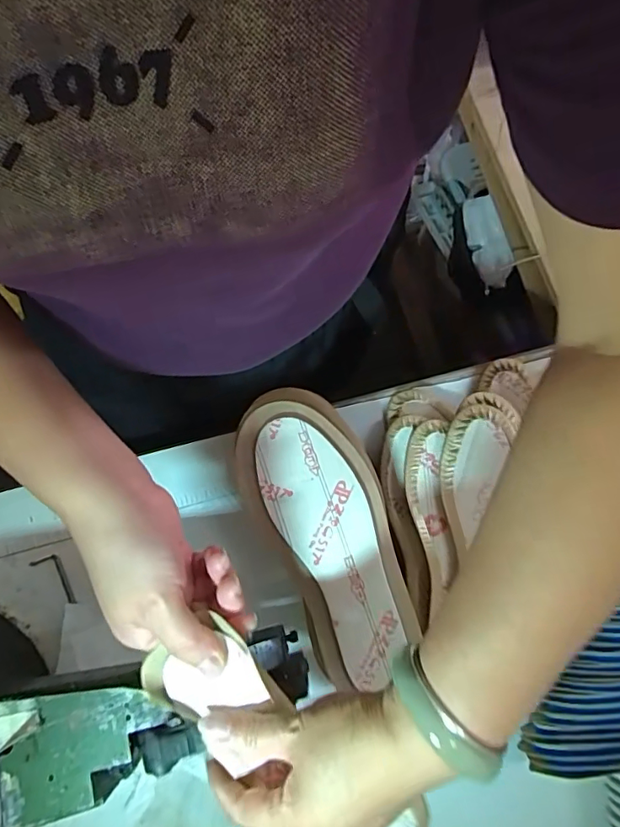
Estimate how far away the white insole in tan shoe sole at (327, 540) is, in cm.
44.3
